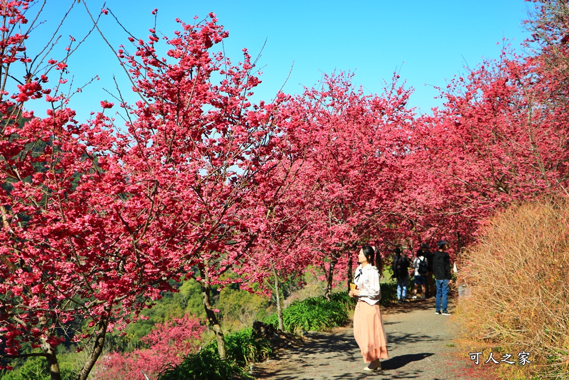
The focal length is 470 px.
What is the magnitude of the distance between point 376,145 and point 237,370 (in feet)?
33.5

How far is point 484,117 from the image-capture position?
17.9 meters

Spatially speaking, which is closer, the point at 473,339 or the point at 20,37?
the point at 20,37

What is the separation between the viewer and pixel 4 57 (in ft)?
19.3

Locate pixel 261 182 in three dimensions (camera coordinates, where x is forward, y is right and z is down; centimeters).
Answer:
(760, -36, -12)

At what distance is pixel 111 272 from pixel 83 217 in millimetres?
820

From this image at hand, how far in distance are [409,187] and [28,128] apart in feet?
49.5

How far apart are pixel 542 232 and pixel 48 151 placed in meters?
7.16

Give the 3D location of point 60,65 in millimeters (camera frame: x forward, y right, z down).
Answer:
(6070, -2880, -1599)

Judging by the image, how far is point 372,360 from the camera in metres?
7.20

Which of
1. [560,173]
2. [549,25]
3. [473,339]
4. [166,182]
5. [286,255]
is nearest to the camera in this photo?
[166,182]

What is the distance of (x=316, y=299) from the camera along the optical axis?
1362cm

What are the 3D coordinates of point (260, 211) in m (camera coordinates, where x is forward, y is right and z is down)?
(7.94, -0.40, 0.35)

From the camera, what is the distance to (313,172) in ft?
49.1

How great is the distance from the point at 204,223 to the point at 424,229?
50.1ft

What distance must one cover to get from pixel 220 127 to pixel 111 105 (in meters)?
1.69

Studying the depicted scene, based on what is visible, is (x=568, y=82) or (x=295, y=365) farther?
(x=568, y=82)

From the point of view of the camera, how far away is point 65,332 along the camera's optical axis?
588 centimetres

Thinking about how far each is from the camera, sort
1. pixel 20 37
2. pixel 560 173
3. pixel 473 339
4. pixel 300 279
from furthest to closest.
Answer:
pixel 300 279, pixel 560 173, pixel 473 339, pixel 20 37

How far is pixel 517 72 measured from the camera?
21016mm

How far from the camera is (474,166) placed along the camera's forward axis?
595 inches

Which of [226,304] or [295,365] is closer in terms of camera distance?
[295,365]

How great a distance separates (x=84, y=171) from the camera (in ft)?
19.2
